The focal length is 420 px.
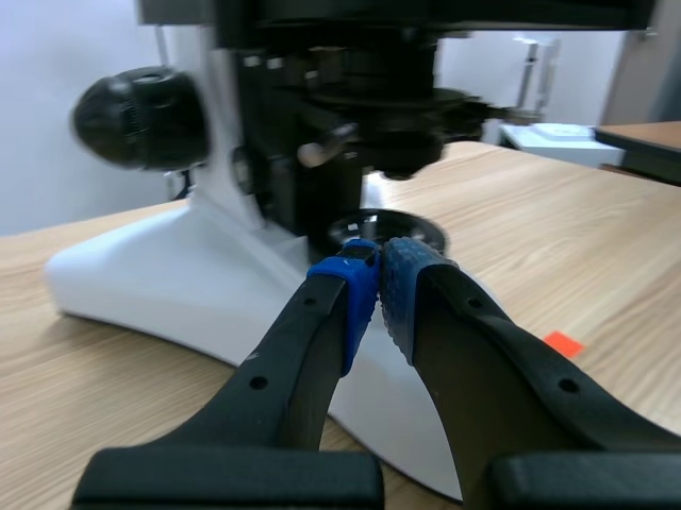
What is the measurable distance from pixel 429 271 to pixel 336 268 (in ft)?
0.075

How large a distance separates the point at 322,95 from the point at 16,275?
1.012ft

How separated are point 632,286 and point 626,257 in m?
0.054

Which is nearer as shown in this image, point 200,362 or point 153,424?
point 153,424

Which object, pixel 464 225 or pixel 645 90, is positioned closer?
pixel 464 225

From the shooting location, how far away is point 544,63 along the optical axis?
218.2cm

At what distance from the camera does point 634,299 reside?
0.301 m

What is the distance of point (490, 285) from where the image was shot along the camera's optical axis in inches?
12.41

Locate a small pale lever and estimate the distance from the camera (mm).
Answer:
(324, 149), 120 mm

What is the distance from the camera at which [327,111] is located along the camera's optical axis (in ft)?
0.478

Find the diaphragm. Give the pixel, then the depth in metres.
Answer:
[403,132], 0.144 metres

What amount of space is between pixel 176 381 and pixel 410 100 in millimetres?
184

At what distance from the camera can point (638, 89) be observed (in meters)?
2.236

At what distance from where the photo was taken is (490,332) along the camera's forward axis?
0.079 meters

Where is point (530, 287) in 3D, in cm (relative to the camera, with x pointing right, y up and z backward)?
(14.0, -1.9, -31.3)

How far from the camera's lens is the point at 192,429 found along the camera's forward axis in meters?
0.060

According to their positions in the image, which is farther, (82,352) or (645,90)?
(645,90)

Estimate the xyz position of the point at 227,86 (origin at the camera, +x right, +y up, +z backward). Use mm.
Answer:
(-55, 83, -195)

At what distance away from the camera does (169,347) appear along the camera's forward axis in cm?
24.8
